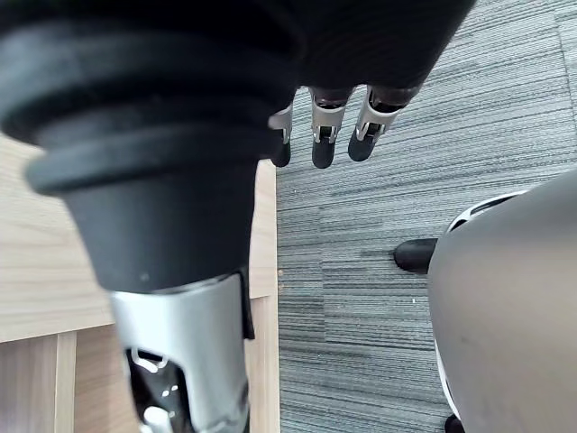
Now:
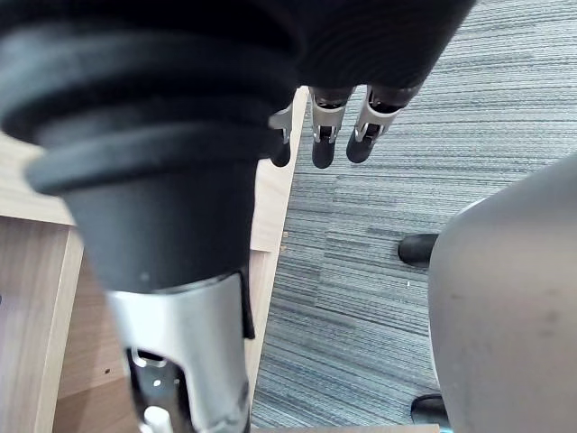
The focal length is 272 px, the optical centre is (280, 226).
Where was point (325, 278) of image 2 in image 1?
[329, 310]
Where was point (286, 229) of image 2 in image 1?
[280, 267]
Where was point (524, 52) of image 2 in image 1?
[468, 61]
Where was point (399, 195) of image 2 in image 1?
[383, 214]
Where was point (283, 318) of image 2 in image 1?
[295, 360]
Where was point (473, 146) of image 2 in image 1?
[442, 156]
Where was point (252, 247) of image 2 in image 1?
[250, 294]
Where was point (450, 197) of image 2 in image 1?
[432, 207]
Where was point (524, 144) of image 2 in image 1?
[489, 145]
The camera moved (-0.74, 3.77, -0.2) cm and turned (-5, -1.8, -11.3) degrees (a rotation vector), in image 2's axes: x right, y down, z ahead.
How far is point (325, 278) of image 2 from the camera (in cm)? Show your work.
Same point in image 1: (329, 310)
Lens distortion: small
Without the rotation = (329, 310) rotated by (5, 1.8, 11.3) degrees = (322, 294)
Parallax in y = 294 - 278 = 16 px
Pixels from centre = 294 - 226 = 68 px
Depth = (focal length × move down - pixels from centre × move ahead) / parallax = (272 × 3.77 - 68 × (-0.2)) / 16 = (1025.44 - (-13.6)) / 16 = 1039.04 / 16 = 64.9 cm
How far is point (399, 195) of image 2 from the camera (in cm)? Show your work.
Same point in image 1: (383, 214)
Lens distortion: small
Without the rotation = (383, 214) rotated by (5, 1.8, 11.3) degrees = (396, 212)
Parallax in y = 212 - 195 = 17 px
Pixels from centre = 212 - 226 = -14 px
Depth = (focal length × move down - pixels from centre × move ahead) / parallax = (272 × 3.77 - (-14) × (-0.2)) / 17 = (1025.44 - 2.8) / 17 = 1022.64 / 17 = 60.2 cm
